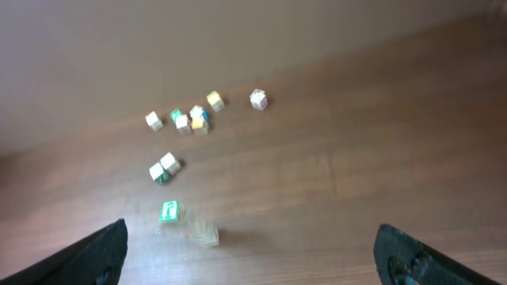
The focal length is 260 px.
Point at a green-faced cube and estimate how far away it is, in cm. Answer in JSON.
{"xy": [161, 176], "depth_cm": 59.8}
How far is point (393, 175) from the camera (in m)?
0.46
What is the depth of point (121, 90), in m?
0.73
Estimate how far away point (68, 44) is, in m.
0.61
